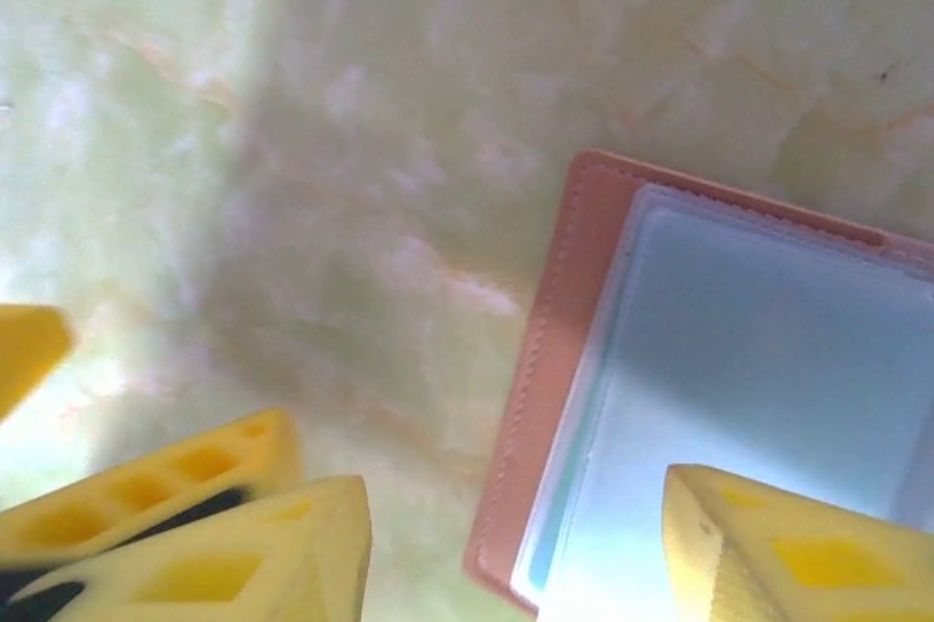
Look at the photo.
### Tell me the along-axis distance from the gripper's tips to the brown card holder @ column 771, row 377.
28 mm

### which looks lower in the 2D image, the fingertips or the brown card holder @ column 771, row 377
the fingertips

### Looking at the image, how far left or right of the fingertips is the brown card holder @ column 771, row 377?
right by 46 mm

